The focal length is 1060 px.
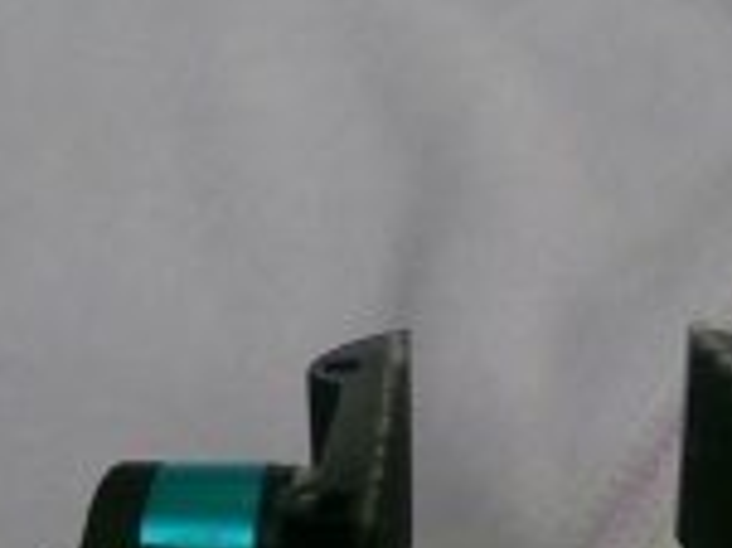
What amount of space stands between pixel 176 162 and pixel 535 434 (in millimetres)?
87

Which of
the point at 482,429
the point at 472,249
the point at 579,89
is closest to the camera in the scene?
the point at 482,429

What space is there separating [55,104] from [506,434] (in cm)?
11.6

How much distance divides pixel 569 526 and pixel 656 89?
3.78 inches

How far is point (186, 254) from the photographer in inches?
7.13

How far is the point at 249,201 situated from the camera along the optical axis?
7.42 inches

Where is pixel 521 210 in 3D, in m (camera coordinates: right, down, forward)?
(0.027, -0.011, 0.181)

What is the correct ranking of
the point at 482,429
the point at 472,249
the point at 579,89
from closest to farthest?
the point at 482,429 → the point at 472,249 → the point at 579,89

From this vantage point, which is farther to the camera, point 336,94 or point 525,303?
point 336,94

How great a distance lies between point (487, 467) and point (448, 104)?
81mm

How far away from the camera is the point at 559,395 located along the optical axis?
0.505 ft

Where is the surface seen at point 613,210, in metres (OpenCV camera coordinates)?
(0.042, -0.011, 0.179)

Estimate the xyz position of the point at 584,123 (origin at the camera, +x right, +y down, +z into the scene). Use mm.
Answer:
(40, -27, 195)

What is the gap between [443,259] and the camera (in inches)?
6.89

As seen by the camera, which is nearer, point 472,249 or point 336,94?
point 472,249

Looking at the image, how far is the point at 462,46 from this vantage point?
214 millimetres

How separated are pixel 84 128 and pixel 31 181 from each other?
0.62 inches

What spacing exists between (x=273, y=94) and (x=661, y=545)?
0.380 feet

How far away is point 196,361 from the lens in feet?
0.54

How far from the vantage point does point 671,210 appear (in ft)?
0.58

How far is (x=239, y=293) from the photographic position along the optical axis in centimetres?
17.4

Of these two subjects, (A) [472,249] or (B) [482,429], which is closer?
(B) [482,429]

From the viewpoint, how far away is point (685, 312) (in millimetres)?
162
